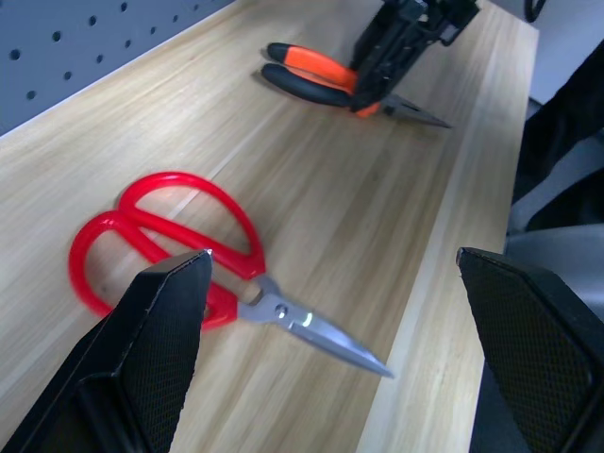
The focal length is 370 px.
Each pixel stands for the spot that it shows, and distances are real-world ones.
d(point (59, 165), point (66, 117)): 3.7 cm
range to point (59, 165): 20.1 cm
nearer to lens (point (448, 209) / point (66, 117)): point (66, 117)
